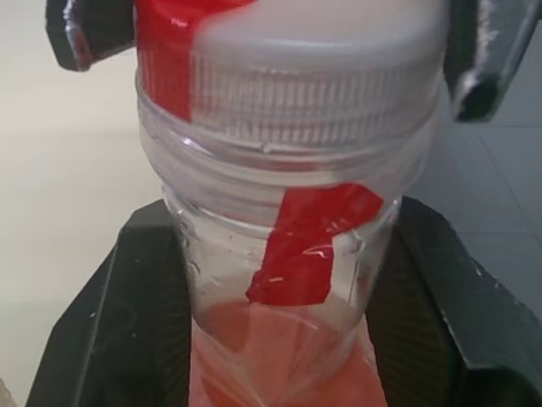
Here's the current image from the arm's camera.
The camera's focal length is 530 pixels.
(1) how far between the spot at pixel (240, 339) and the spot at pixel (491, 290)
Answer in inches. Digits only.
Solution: 1.3
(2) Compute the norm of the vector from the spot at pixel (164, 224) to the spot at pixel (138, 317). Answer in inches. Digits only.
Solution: 0.6
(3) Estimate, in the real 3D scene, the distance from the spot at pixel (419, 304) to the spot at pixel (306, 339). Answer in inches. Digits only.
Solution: 0.7
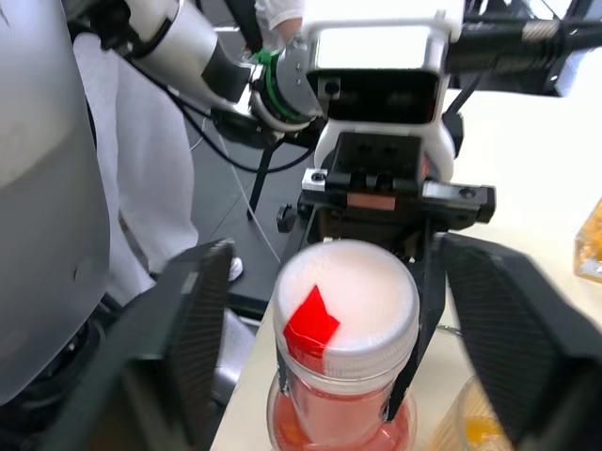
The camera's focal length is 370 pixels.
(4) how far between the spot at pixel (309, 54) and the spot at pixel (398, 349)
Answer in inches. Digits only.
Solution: 3.5
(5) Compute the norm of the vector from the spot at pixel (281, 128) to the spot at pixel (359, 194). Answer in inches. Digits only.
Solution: 8.0
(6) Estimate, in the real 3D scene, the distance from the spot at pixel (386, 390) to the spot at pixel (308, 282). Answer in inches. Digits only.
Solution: 1.5
